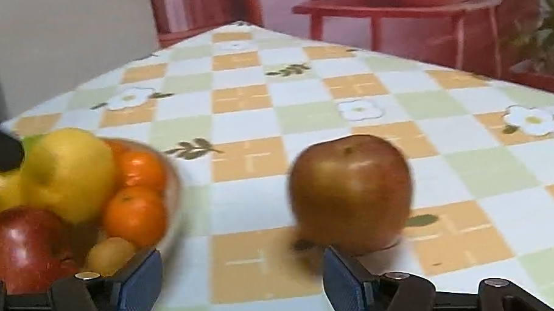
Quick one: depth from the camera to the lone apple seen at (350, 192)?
208 mm
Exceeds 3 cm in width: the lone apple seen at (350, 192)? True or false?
true
